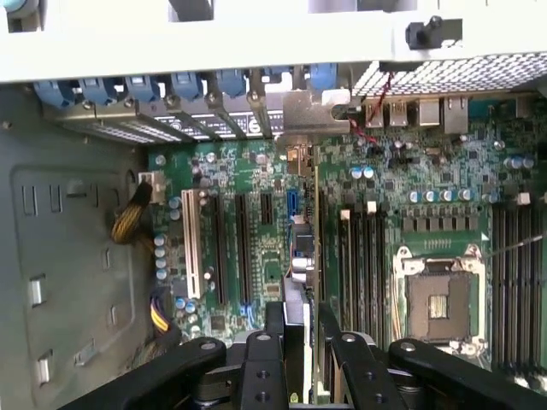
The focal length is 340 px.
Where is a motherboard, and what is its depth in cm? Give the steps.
Position in the image: (426, 208)
Edges: (155, 236), (537, 236)
Apparent size = 537 − 155 = 382 px
Real size ≈ 30.4 cm
Depth = focal length × real size / apparent size = 340 × 30.4 / 382 = 27.1 cm
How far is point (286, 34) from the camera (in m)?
0.116
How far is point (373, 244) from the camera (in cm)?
27.0
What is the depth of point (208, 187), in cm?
27.3
